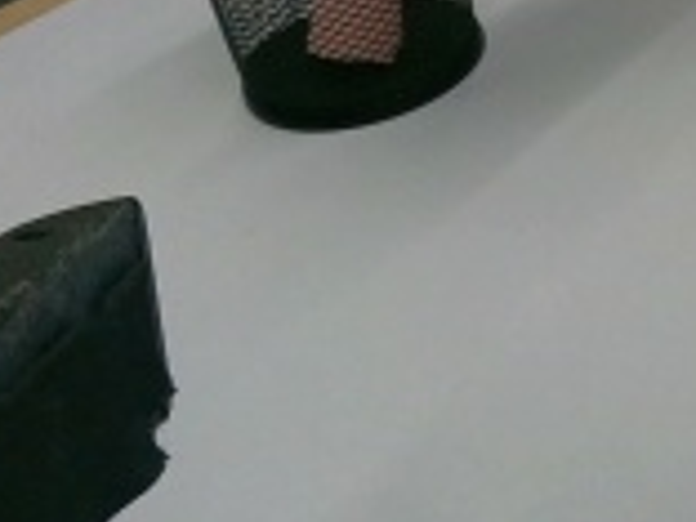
<question>Distance of pixel [55, 305] from the lens? Give it in millimeters. A rough figure will do.</question>
<answer>85</answer>
<question>Distance of pixel [287, 180] from the lens? Give it in millimeters. A rough figure will do.</question>
<answer>296</answer>
<question>Distance of pixel [194, 6] from the lens? Give it in millimeters. A rough figure will do.</question>
<answer>426</answer>
<question>Distance of pixel [430, 332] from the lens? Give it in millimeters. A rough figure will do.</question>
<answer>226</answer>
<question>Distance of pixel [319, 435] from the lens? Give it in millimeters. A rough figure will do.</question>
<answer>210</answer>
<question>Distance of pixel [269, 46] from the lens? Give it in millimeters. A rough figure will do.</question>
<answer>304</answer>
<question>So how far is pixel [430, 332] from pixel [269, 46]? Give it in millimeters. A rough figure will do.</question>
<answer>120</answer>
<question>Find the distance between pixel [671, 274] and the camera. Give it in millimeters. A rough figure will do.</question>
<answer>218</answer>
